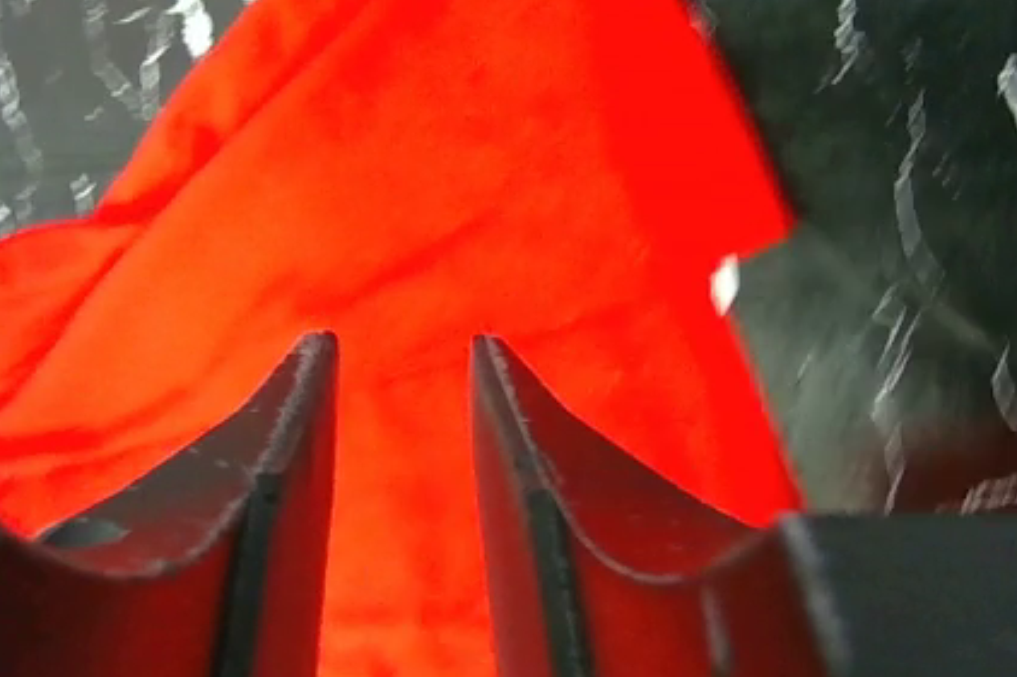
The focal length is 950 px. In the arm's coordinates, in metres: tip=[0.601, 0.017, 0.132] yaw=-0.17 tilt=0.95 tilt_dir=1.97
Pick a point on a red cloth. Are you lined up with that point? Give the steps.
Red cloth: pixel (468, 124)
Going straight down, the gripper lands at: (677, 261)
Offset right in the image ≈ -0.061 m
Offset up in the image ≈ 0.035 m
Image right, in the arm's axes = (cos(yaw), sin(yaw)) = (cos(-0.17), sin(-0.17)) = (0.986, -0.169)
Image up, in the arm's axes = (-sin(yaw), cos(yaw)) = (0.169, 0.986)
Move = offset right * image right + offset up * image up = -0.061 * (0.986, -0.169) + 0.035 * (0.169, 0.986) = (-0.054, 0.045) m
Target = tip + move = (0.601, 0.017) + (-0.054, 0.045) = (0.547, 0.062) m
Length of the move = sqrt((-0.054)^2 + 0.045^2) = 0.070 m
Lined up (within 0.02 m)? 0.070 >= 0.02, so no
